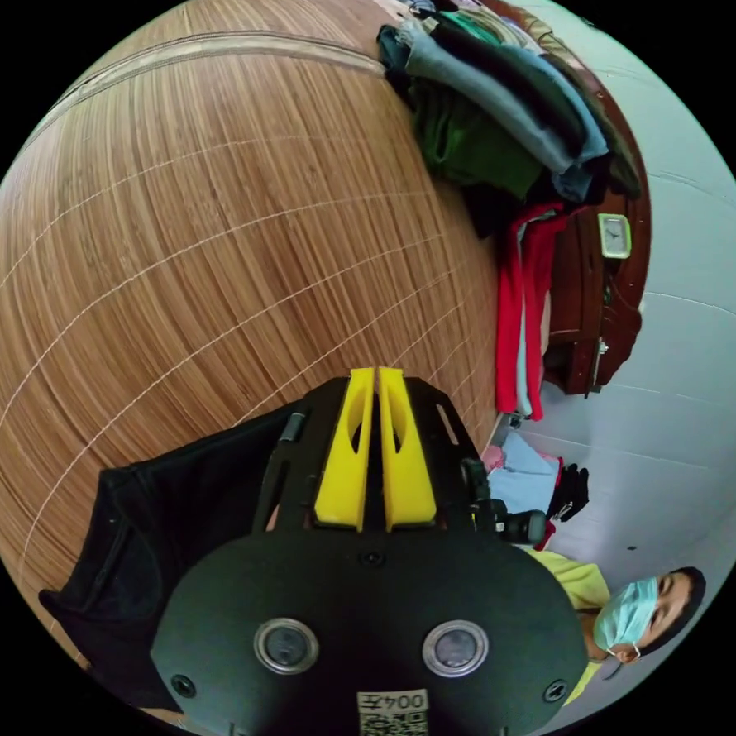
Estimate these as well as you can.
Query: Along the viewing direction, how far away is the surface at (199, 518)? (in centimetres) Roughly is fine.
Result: 16 cm.
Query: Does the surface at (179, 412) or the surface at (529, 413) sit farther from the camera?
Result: The surface at (529, 413).
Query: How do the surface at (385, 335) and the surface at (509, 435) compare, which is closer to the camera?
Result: The surface at (385, 335).
